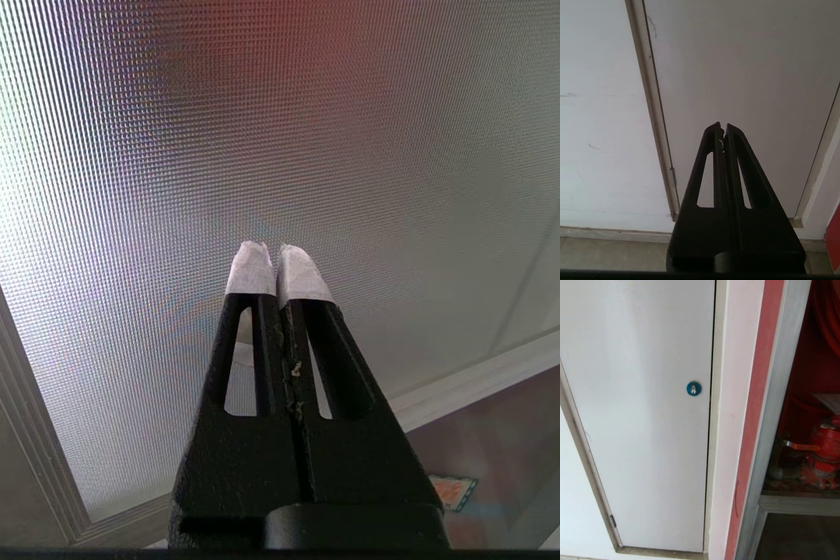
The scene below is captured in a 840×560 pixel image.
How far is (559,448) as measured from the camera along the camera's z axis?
0.59 meters

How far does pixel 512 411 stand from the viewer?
1.833ft

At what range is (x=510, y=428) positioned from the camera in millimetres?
576

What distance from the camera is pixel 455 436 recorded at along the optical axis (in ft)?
1.94

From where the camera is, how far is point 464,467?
2.069 ft

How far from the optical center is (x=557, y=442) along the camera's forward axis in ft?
1.91

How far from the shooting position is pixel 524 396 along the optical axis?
1.787ft

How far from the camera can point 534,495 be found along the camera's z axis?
0.65m
